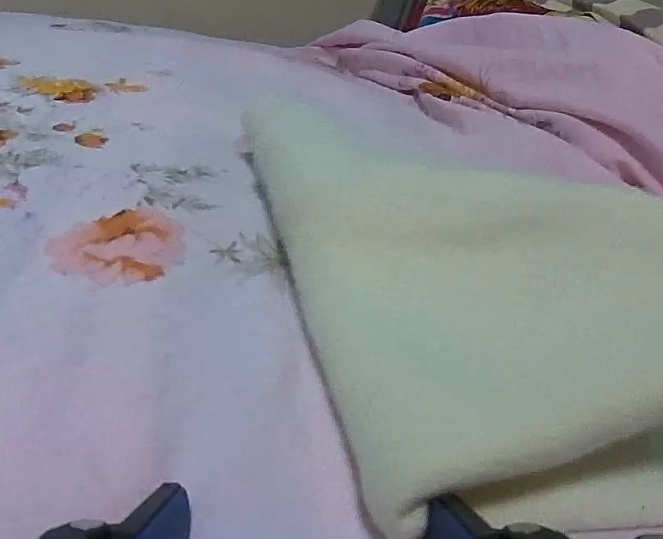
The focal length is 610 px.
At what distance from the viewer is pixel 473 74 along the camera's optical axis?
2.403 feet

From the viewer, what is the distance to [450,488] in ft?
0.442

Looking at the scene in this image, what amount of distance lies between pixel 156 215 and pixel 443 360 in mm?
147

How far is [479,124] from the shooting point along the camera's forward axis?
65.4cm

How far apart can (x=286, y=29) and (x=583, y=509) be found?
1.704 meters

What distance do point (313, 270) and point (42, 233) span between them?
106 mm

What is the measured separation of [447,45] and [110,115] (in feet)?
1.806

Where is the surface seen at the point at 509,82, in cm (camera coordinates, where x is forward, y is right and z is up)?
(69.8, 21.5, 23.1)

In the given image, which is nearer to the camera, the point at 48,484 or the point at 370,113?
the point at 48,484

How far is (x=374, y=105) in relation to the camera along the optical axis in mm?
643

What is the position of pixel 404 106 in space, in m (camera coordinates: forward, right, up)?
(0.694, 0.085, 0.191)

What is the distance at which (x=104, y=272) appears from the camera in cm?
20.5

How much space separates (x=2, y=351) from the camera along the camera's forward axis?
152 mm

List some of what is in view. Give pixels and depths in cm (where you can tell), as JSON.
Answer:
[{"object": "cream-white small garment", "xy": [494, 311]}, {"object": "rumpled pink blanket", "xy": [552, 90], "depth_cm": 66.2}]

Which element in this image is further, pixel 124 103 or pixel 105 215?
pixel 124 103

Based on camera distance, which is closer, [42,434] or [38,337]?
[42,434]

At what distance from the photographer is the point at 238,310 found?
20.6cm

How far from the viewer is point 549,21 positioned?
2.338 ft
